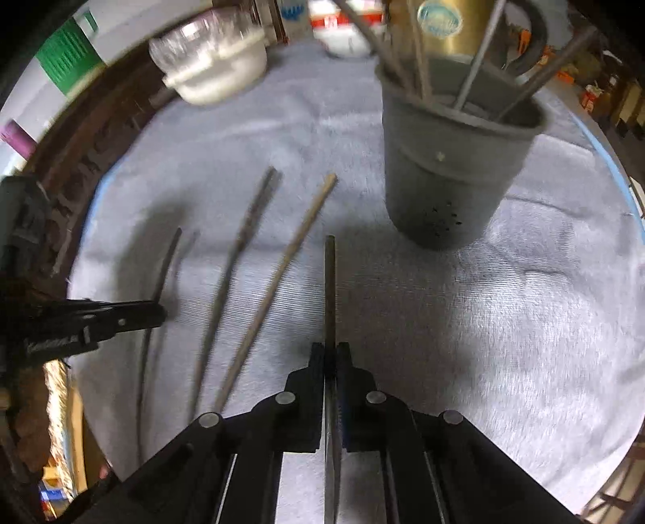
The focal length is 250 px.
Which is farther out, the spot at pixel x=277, y=425 or the spot at pixel x=175, y=398?

The spot at pixel x=175, y=398.

How much distance separates the camera from the spot at pixel x=373, y=111?

Approx. 8.0 inches.

If I drew a straight line from the spot at pixel x=373, y=111 to the spot at pixel x=475, y=354, how long would it be?

Approx. 9.2 inches.

how far away is the spot at pixel x=475, y=354 from the camera in this shot

Approx. 4.8 inches.

Between the spot at pixel x=139, y=266 and the spot at pixel x=392, y=285, which is further from where the shot was taken?

The spot at pixel x=139, y=266.

Say how far the spot at pixel x=139, y=266 is from the spot at pixel x=282, y=117.

Approx. 8.7 inches.

